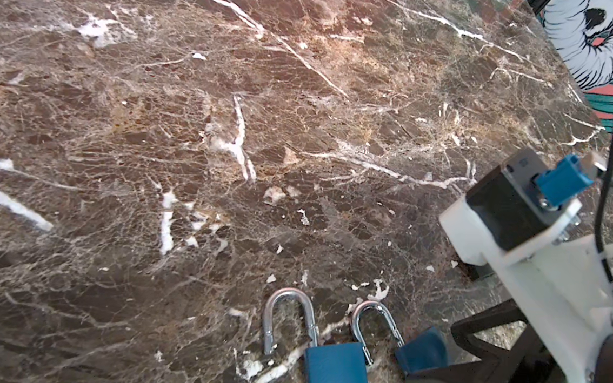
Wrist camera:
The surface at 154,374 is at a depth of 19.6 cm.
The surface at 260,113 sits 30.3 cm from the camera.
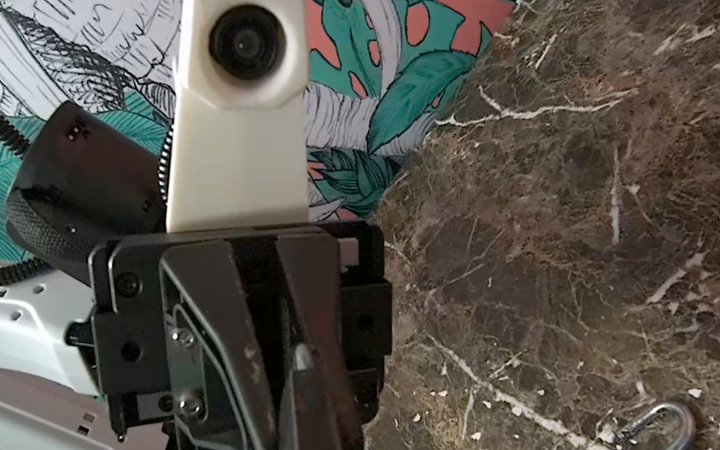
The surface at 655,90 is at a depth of 44.6 cm.
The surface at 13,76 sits 61.8 cm from the camera.
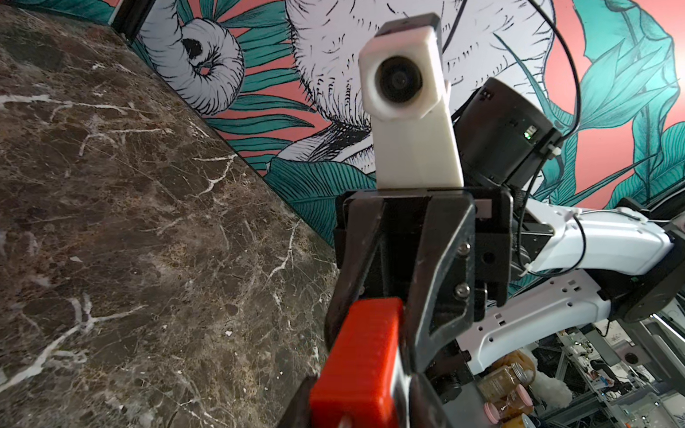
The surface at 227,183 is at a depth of 53.1 cm.
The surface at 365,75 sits 13.3 cm from the camera.
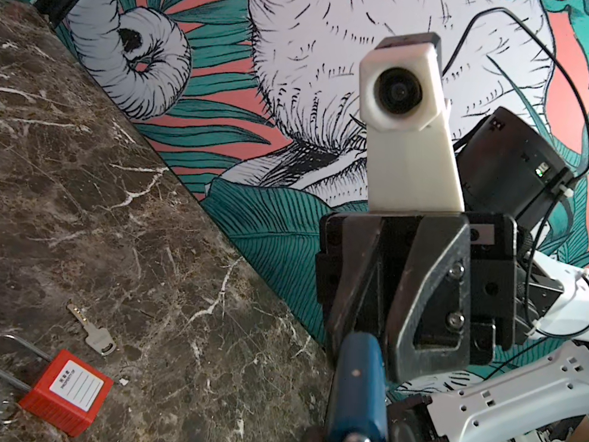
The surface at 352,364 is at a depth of 9.7 cm.
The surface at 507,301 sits 17.8 cm from the camera.
